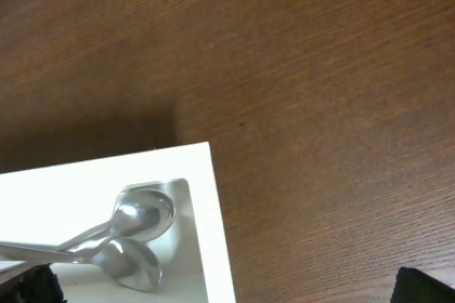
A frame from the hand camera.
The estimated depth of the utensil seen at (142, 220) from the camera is 272 mm.
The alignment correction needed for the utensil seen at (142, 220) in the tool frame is 63 mm to the left and 87 mm down.
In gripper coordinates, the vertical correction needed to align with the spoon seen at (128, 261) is 119 mm down.
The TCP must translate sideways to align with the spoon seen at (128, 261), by 75 mm to the left.
